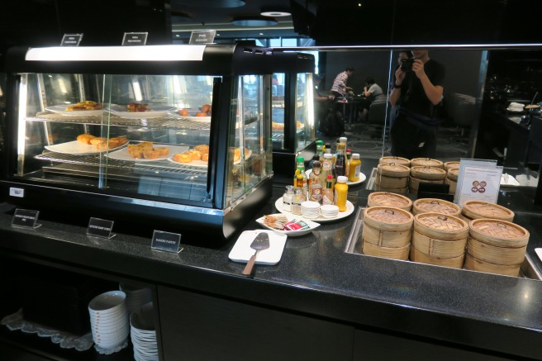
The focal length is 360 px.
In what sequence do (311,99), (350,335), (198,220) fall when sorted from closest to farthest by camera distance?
(350,335) < (198,220) < (311,99)

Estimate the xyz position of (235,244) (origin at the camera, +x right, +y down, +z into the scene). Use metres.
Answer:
(-0.16, 0.28, 1.61)

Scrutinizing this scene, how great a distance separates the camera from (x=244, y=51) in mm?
1532

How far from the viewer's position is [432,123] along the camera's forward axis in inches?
78.2

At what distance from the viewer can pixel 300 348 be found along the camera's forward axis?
4.55ft

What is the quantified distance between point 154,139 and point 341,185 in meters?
1.09

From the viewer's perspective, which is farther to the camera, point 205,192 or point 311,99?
point 311,99

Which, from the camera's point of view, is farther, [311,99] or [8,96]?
[311,99]

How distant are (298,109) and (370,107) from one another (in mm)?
533

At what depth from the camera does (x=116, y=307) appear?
184cm

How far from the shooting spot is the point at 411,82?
1980 millimetres

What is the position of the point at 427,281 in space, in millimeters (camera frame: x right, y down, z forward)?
(579, 373, 1351)

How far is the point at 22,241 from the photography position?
5.76 feet

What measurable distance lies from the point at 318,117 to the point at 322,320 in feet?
4.45

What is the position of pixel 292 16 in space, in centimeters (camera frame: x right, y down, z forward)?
(14, -105, 234)

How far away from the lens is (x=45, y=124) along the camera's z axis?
80.7 inches

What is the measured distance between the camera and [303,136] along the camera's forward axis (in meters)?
2.56

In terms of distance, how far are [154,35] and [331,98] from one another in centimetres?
132

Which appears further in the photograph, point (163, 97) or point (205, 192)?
point (163, 97)

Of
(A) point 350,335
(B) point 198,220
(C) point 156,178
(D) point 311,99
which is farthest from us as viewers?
(D) point 311,99

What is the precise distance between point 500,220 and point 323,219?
0.77 m

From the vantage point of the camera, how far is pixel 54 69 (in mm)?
1755

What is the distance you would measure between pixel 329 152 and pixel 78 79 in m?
1.58
